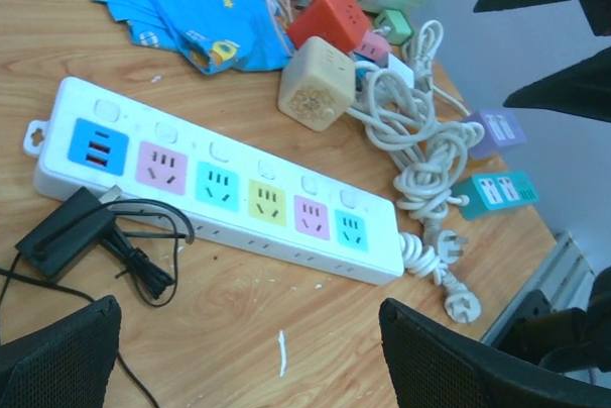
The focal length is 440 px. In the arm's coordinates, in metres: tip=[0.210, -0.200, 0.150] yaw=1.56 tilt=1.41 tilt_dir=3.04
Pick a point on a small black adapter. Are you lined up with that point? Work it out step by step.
Small black adapter: at (54, 246)
Going straight down, the gripper lands at: (129, 378)
Offset right in the image ≈ -0.060 m
Offset up in the image ≈ 0.053 m
Image right, in the arm's axes = (cos(yaw), sin(yaw)) = (cos(1.56), sin(1.56)) = (0.011, 1.000)
Image up, in the arm's axes = (-sin(yaw), cos(yaw)) = (-1.000, 0.011)
Move = offset right × image right + offset up × image up = -0.060 × (0.011, 1.000) + 0.053 × (-1.000, 0.011) = (-0.054, -0.059) m
Target = tip + move = (0.210, -0.200) + (-0.054, -0.059) = (0.156, -0.259) m
Length of the move = √((-0.054)² + (-0.059)²) = 0.080 m
Lined up (within 0.02 m)? 0.080 ≥ 0.02, so no
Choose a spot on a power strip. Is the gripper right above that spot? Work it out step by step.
Power strip: at (263, 206)
Going straight down, the gripper lands at: (129, 378)
Offset right in the image ≈ 0.073 m
Offset up in the image ≈ 0.130 m
Image right, in the arm's axes = (cos(yaw), sin(yaw)) = (cos(1.56), sin(1.56)) = (0.011, 1.000)
Image up, in the arm's axes = (-sin(yaw), cos(yaw)) = (-1.000, 0.011)
Move = offset right × image right + offset up × image up = 0.073 × (0.011, 1.000) + 0.130 × (-1.000, 0.011) = (-0.129, 0.074) m
Target = tip + move = (0.210, -0.200) + (-0.129, 0.074) = (0.081, -0.126) m
Length of the move = √((-0.129)² + 0.074²) = 0.149 m
Lined up (within 0.02 m)? 0.149 ≥ 0.02, so no
